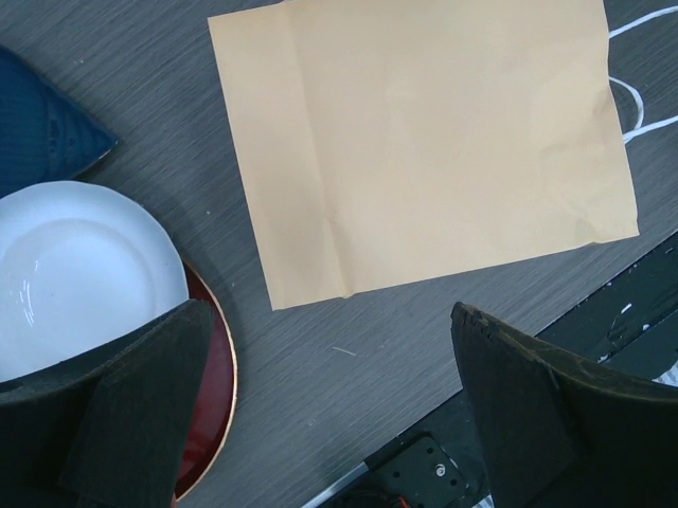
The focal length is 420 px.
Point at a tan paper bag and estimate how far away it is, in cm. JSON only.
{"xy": [422, 140], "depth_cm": 28.8}
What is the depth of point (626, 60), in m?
0.396
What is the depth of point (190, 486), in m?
0.384
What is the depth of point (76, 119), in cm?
37.0
